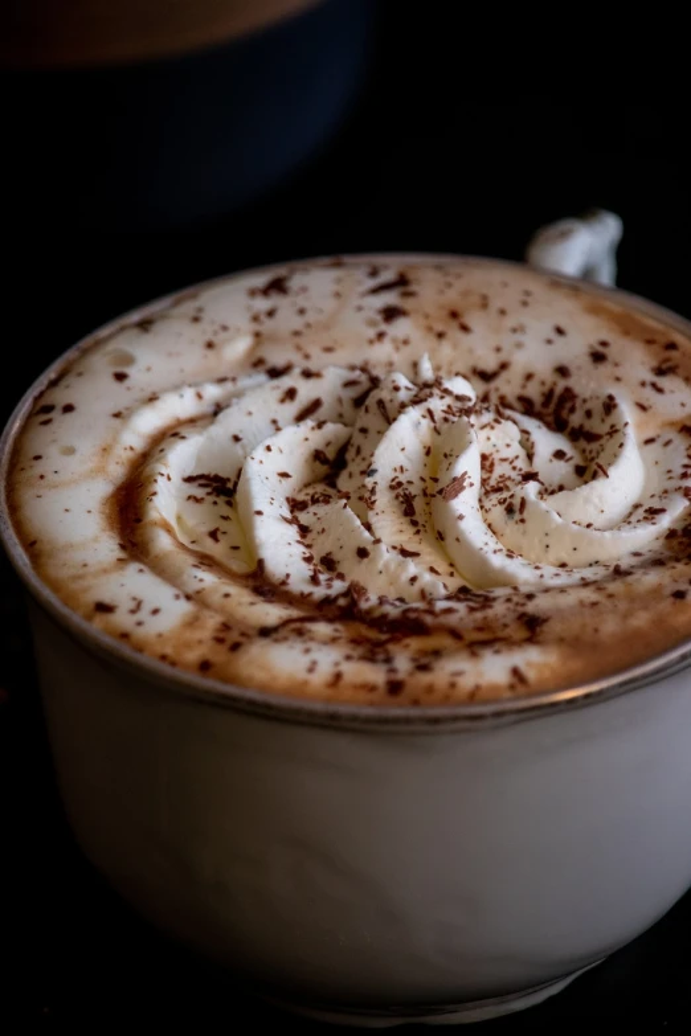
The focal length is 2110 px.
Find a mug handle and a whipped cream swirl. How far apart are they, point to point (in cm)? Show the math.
Mug handle: pixel (579, 246), depth: about 28.4 cm
Whipped cream swirl: pixel (405, 487), depth: about 24.4 cm
Difference in the image plane: about 4.1 cm
Depth difference = 28.4 - 24.4 = 4.0 cm
Distance = sqrt(difference in the image plane^2 + depth difference^2) = sqrt(4.1^2 + 4.0^2) = 5.7 cm
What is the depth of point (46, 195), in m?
0.370
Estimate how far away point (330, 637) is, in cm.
22.0
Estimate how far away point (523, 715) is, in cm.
20.7
